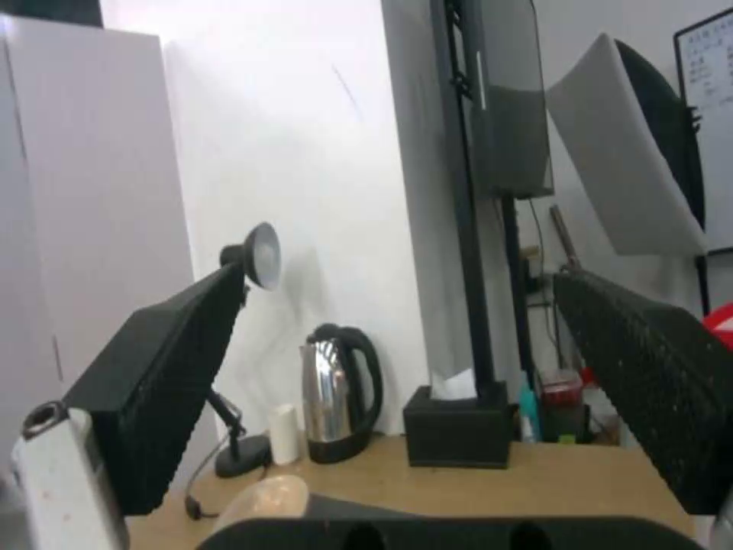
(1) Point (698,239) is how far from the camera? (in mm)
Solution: around 1265 millimetres
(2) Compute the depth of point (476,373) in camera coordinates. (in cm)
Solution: around 91.3 centimetres
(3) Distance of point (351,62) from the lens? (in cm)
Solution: around 85.8 centimetres
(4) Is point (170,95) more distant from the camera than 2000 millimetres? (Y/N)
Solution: N
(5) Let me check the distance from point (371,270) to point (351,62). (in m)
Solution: around 0.369 metres
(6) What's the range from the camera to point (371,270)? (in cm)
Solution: around 89.6 centimetres
